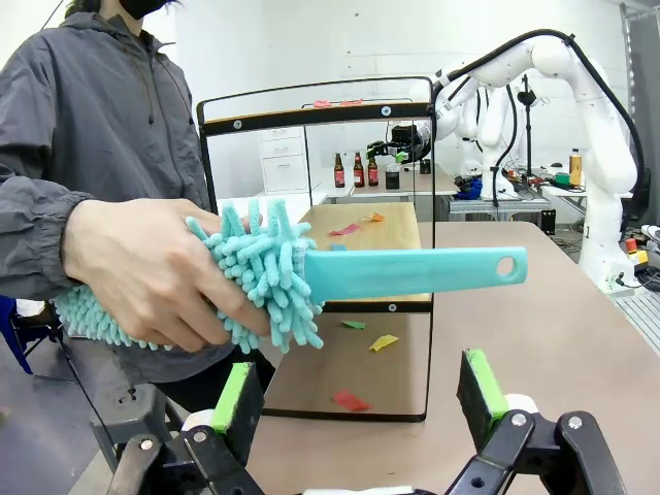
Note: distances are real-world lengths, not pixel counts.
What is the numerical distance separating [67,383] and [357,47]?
3.306m

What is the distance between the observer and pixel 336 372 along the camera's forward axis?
50.2cm

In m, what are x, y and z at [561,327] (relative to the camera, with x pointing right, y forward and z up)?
(0.375, 0.531, -0.121)

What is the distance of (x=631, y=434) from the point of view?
11.87 inches

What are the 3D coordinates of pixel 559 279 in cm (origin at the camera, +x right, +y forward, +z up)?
(47.1, 68.3, -5.4)

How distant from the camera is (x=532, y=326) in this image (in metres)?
0.549

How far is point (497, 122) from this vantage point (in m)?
1.890

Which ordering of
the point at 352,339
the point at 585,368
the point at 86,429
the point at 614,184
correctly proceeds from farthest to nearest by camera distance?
the point at 86,429
the point at 614,184
the point at 352,339
the point at 585,368

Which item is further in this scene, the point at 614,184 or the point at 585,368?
the point at 614,184

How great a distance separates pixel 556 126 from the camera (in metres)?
3.158

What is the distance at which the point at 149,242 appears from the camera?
0.193 meters

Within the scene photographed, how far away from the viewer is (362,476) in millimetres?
335

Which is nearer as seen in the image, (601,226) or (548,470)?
(548,470)

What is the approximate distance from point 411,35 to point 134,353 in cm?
331.6

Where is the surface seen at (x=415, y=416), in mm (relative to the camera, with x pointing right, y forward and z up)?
(94, 400, -188)

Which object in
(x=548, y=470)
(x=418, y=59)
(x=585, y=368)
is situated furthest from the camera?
(x=418, y=59)

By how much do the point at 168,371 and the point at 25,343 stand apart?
2178 millimetres

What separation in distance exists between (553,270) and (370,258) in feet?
2.309

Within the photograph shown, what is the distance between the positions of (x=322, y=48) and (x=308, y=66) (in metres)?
0.199

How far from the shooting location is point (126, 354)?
1.608 feet

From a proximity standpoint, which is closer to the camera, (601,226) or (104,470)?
(601,226)

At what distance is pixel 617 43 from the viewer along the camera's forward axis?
8.696 ft

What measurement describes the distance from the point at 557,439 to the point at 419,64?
11.304 feet
